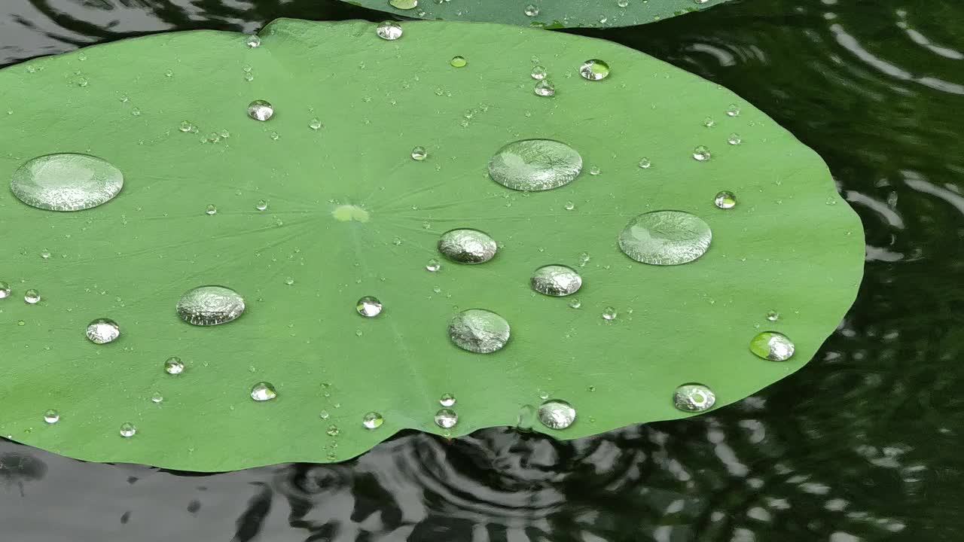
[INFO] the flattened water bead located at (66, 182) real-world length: 26 millimeters
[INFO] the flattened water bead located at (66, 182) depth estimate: 343 millimeters
